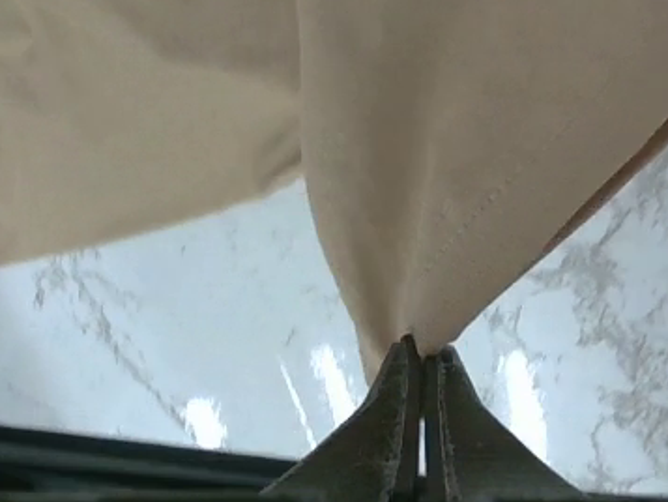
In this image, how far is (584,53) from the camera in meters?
0.215

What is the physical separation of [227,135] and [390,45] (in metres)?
0.082

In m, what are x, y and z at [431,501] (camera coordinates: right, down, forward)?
(0.010, 0.026, 0.075)

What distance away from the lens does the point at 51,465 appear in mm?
490

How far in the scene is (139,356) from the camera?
394mm

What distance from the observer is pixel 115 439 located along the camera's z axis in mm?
447

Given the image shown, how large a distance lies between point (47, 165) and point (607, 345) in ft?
0.828

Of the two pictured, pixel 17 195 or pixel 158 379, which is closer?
pixel 17 195

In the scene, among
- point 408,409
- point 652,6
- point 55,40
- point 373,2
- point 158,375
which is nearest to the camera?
point 408,409

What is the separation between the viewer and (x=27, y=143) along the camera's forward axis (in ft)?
1.119

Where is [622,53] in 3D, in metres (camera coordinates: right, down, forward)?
(0.087, -0.060, 0.211)

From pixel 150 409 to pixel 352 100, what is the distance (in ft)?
0.792

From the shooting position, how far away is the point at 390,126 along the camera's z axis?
0.805 feet

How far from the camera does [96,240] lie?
14.06 inches

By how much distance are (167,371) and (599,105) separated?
262 millimetres

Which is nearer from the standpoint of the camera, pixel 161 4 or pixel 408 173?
pixel 408 173

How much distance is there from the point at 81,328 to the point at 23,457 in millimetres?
152

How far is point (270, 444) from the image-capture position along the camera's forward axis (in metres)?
0.387

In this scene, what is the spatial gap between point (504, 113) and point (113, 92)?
161 mm

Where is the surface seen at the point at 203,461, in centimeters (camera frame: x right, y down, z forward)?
(-7.2, 11.8, 42.2)

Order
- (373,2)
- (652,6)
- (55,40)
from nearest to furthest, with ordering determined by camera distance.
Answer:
(652,6) → (373,2) → (55,40)

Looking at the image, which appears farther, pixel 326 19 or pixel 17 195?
pixel 17 195

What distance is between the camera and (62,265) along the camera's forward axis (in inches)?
14.94
